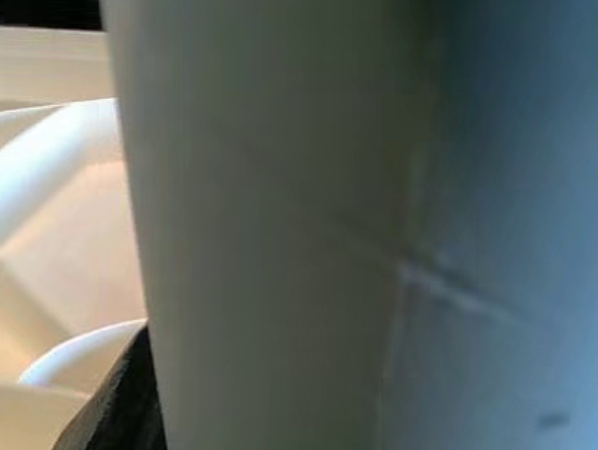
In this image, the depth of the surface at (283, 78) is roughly 4.6 centimeters.
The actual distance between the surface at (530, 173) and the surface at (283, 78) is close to 2.0 centimeters.
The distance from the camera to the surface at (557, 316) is 5.1 centimeters.
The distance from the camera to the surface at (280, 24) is 4.5 centimeters.
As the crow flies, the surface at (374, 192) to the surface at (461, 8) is 1.4 centimeters.
